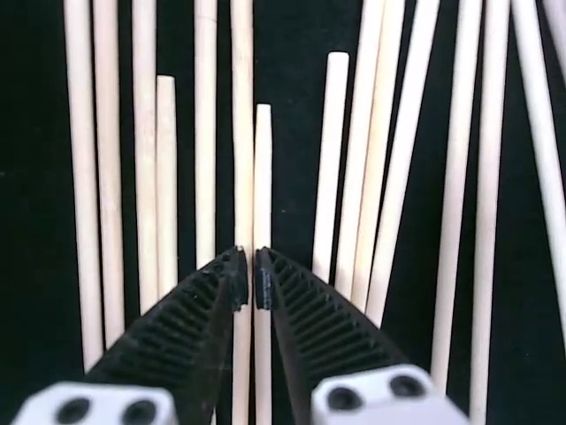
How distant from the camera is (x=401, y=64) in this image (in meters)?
0.120

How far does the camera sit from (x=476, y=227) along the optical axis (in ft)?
0.430

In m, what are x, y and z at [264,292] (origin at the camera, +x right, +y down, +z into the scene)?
(-0.004, 0.025, 0.117)

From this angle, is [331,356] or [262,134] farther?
[262,134]

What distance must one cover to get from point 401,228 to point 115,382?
0.093 metres

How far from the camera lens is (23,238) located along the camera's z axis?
4.94 inches

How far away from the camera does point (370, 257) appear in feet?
0.432

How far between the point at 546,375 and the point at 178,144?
155 mm

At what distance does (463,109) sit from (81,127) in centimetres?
11.4

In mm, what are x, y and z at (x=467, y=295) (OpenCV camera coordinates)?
(64, 30, 137)

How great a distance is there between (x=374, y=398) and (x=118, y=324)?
0.301 feet

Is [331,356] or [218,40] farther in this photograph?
[218,40]

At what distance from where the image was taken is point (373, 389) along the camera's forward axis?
0.246ft

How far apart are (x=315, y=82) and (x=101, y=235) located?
0.268ft

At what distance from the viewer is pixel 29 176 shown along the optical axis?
0.122 m

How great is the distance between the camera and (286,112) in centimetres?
12.1

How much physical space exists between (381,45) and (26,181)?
113mm

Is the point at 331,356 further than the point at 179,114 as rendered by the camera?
No

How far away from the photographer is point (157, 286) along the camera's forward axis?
13.2 cm

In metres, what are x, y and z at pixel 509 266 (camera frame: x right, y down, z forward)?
(0.078, 0.020, 0.136)

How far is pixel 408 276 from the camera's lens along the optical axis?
0.442 feet
